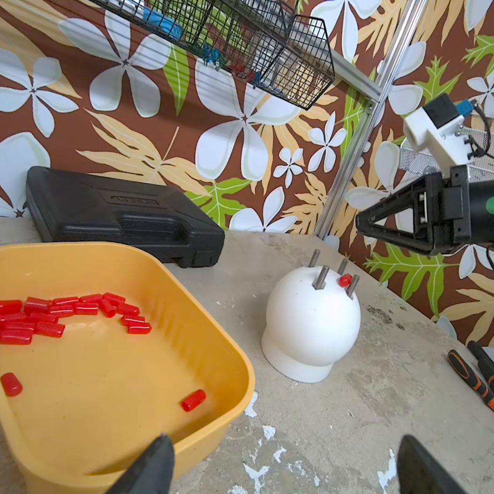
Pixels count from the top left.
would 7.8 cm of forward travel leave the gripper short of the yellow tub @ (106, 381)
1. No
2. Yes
2
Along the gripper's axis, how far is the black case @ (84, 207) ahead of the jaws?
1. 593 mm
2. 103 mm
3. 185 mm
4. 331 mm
4
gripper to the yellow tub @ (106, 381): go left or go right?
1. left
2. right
1
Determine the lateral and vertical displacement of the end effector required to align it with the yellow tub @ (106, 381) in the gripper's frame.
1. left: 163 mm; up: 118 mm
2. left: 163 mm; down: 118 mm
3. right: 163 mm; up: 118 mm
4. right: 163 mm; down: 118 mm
2
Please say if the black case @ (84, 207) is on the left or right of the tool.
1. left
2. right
1
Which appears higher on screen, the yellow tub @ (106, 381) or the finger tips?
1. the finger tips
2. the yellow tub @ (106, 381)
2
